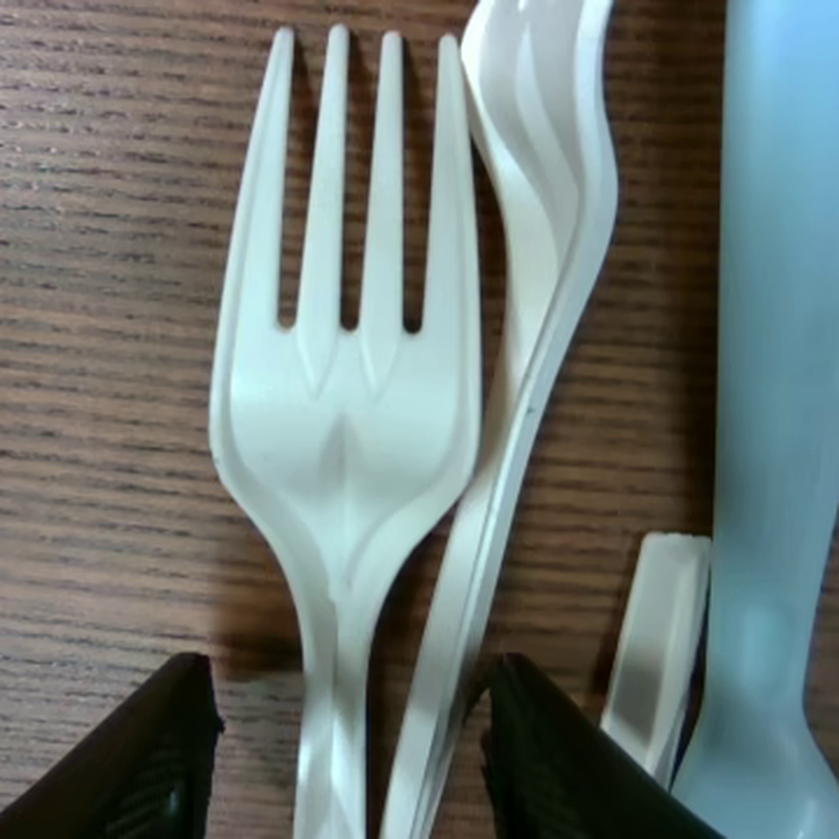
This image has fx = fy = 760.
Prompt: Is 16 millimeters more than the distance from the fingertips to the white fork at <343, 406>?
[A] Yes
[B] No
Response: [B] No

